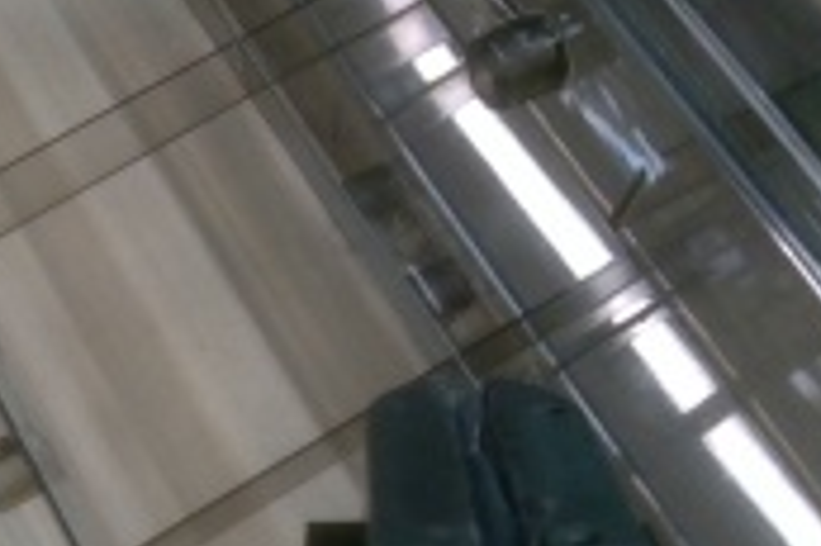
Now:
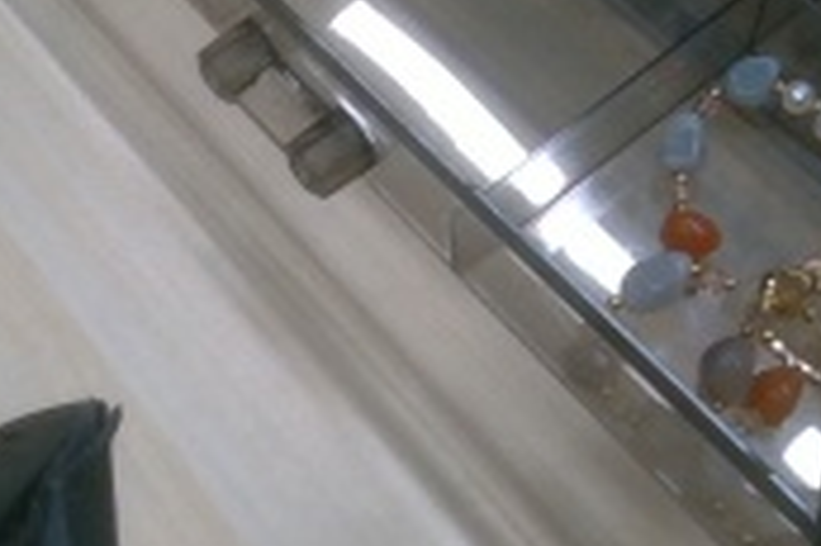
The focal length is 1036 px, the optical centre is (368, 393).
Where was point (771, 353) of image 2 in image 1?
out of view
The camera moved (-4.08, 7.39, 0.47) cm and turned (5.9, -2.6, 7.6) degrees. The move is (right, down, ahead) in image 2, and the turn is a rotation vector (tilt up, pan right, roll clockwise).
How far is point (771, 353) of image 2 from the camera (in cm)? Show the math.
Match in image 1: out of view, so can't triangulate
Estimated depth ≈ 14.8 cm
